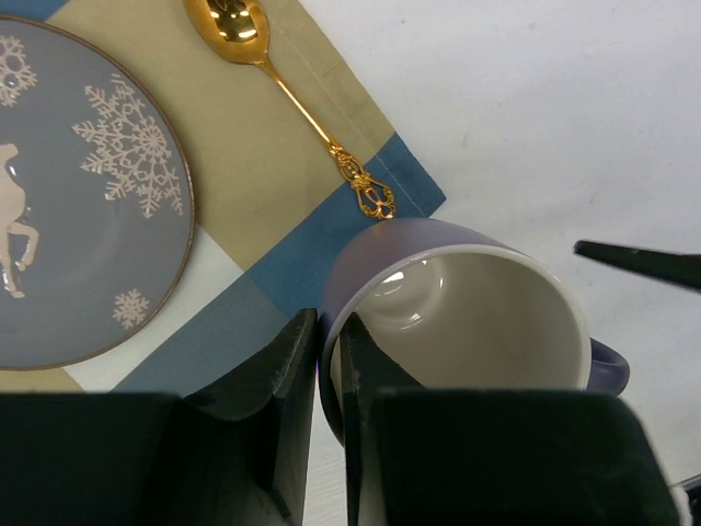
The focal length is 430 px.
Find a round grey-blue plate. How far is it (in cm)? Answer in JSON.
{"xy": [99, 213], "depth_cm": 27.7}
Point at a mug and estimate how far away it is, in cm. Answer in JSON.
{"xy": [466, 311], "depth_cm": 19.5}
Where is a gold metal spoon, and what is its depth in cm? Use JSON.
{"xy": [232, 26], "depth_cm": 25.8}
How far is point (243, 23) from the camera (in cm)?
25.9
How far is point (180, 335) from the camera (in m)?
0.300
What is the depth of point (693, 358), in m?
0.385
